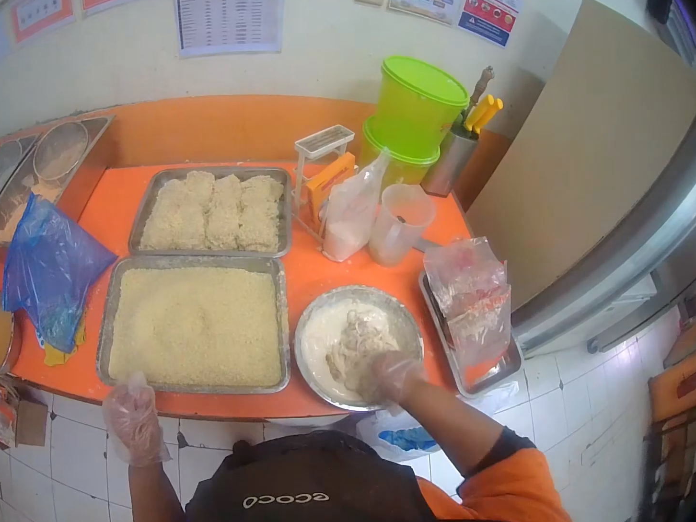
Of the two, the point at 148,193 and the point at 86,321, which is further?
the point at 148,193

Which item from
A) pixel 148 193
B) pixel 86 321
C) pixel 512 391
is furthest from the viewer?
pixel 512 391

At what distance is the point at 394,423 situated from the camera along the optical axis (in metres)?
0.679

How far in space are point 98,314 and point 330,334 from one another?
1.677 feet

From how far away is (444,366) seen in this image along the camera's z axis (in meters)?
0.598

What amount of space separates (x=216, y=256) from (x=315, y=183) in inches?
9.93

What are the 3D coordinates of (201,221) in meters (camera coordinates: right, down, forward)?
(-0.332, -0.092, 0.611)

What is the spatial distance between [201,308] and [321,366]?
0.246 meters

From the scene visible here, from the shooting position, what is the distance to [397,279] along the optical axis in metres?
0.676

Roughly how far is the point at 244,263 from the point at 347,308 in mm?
232

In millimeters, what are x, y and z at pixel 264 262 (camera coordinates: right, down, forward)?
(-174, 3, 600)

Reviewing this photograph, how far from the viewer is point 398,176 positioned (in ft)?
2.329

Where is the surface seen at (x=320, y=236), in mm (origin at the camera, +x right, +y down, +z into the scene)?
(-65, -57, 693)

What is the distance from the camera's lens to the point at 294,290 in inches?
24.26

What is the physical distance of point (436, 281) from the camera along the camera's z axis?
566 mm

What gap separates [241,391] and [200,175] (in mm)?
552

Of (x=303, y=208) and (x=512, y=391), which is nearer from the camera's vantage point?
(x=303, y=208)

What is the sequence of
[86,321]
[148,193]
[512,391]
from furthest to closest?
[512,391], [148,193], [86,321]

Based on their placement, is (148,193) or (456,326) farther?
(148,193)

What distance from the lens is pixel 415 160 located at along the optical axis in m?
0.663

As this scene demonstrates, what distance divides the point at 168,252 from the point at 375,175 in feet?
1.499

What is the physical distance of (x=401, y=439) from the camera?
951 mm

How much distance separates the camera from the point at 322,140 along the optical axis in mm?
579
